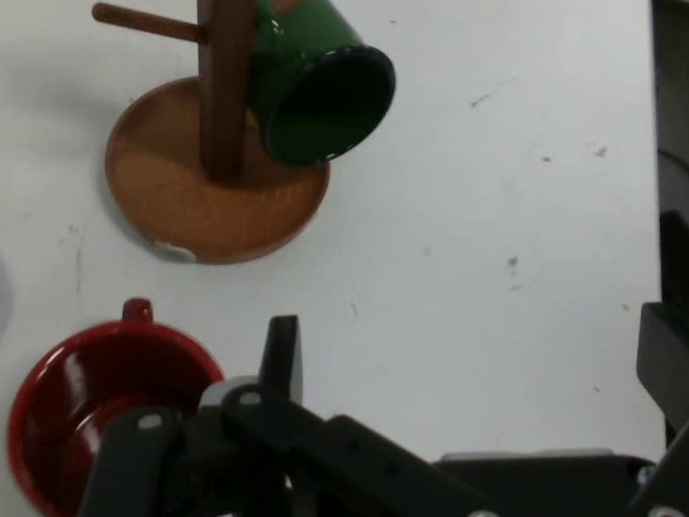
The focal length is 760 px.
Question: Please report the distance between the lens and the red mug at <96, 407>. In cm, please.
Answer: The distance between the lens and the red mug at <96, 407> is 42.4 centimetres.

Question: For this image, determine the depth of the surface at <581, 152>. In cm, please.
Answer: Relative to the camera, the surface at <581, 152> sits at a depth of 58.9 centimetres.

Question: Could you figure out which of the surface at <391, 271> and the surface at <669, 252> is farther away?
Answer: Comparing the surface at <669, 252> and the surface at <391, 271>, the more distant object is the surface at <669, 252>.

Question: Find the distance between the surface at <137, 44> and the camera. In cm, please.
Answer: From where the picture was taken, the surface at <137, 44> is about 56.9 centimetres away.

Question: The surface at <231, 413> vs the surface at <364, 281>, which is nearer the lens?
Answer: Of the surface at <231, 413> and the surface at <364, 281>, the lower depth value goes to the surface at <231, 413>.

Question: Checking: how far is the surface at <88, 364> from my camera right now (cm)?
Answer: The distance between the camera and the surface at <88, 364> comes out to 38.2 centimetres.

